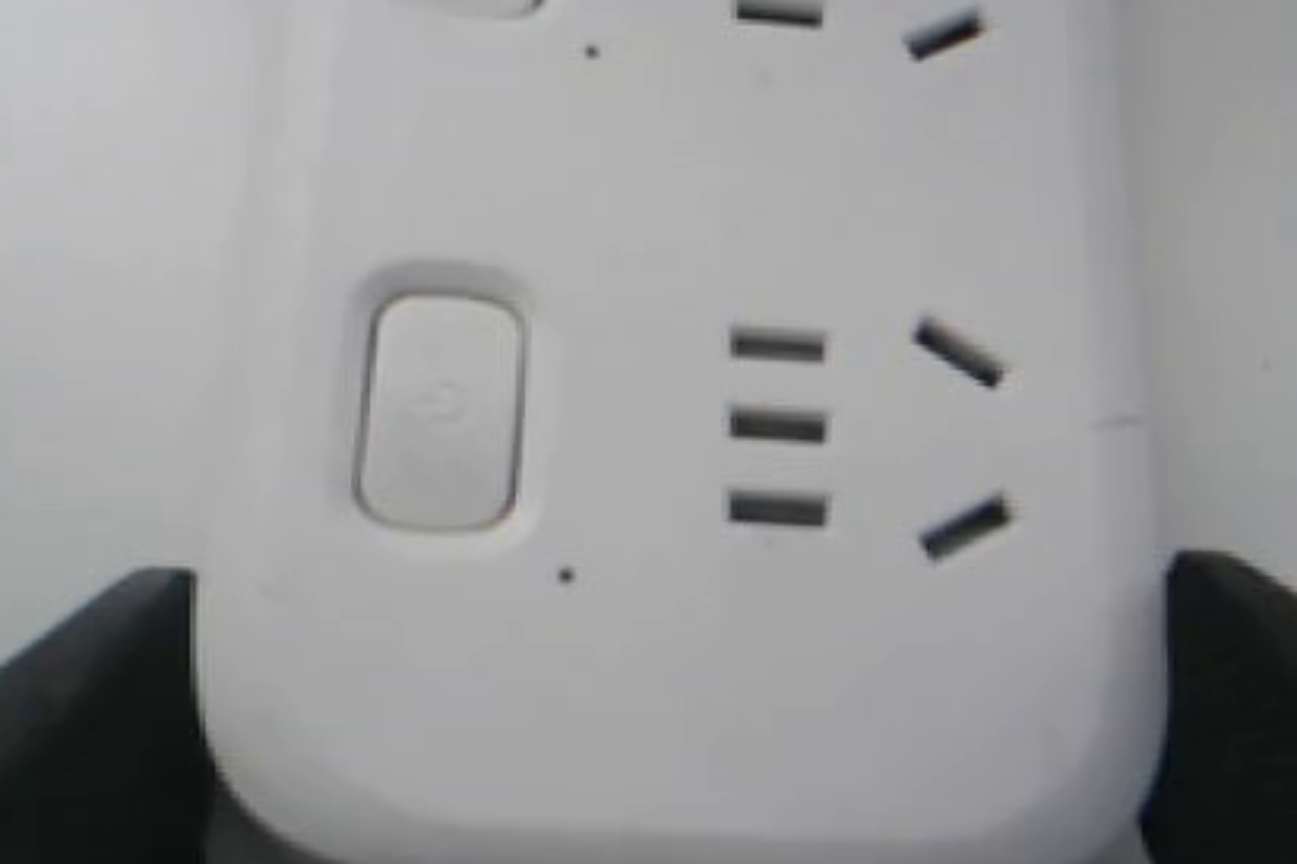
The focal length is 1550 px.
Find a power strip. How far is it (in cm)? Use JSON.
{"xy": [688, 536], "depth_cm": 11.3}
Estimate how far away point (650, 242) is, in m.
0.12
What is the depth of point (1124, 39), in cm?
16.7
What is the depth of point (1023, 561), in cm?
11.6
